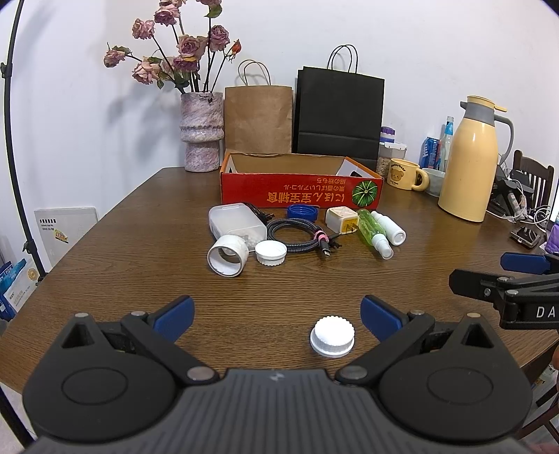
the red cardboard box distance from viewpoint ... 503mm
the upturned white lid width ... 40mm
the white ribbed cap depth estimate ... 213mm
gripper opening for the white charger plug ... 57mm
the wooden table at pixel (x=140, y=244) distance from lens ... 362mm
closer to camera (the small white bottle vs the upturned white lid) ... the upturned white lid
